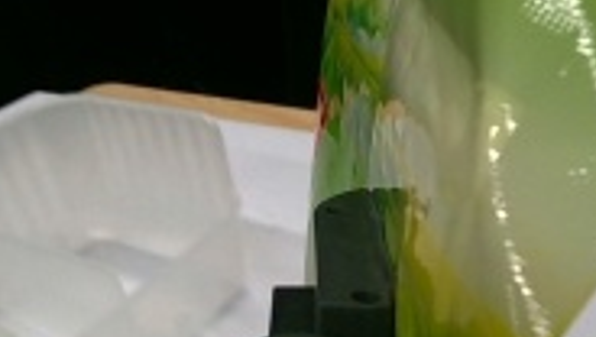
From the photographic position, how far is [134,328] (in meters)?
0.309

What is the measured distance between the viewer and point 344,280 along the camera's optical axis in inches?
3.40

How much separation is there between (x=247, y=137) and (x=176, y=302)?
236 millimetres

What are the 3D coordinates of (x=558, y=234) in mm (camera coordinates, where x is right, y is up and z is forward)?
(22, -6, 59)

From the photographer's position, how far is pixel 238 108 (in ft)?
2.071

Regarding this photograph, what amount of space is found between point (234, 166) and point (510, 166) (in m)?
0.450

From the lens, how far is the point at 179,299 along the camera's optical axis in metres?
0.333

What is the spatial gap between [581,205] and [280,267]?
13.37 inches

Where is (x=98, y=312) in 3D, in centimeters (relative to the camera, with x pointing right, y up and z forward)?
(-9.0, -6.6, 31.7)

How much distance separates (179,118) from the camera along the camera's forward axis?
1.212 feet

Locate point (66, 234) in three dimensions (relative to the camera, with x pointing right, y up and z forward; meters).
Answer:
(-0.138, -0.040, 0.422)

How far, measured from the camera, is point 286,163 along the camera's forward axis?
501mm

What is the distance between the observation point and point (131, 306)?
303 mm

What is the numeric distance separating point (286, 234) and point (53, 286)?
0.141m

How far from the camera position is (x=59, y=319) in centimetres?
34.9

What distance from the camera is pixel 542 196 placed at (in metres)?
0.060
